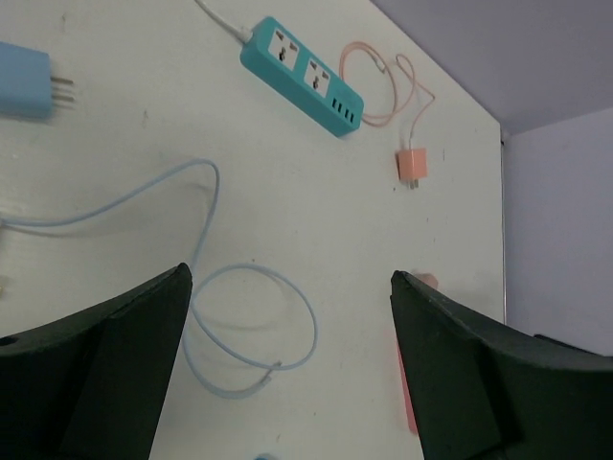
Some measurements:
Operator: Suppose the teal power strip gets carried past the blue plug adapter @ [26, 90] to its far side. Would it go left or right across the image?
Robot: Left
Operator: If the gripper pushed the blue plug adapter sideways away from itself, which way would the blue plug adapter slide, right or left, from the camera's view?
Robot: Left
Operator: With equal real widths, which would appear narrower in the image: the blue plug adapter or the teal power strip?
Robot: The teal power strip
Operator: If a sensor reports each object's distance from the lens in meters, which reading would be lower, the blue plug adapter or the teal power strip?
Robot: The blue plug adapter
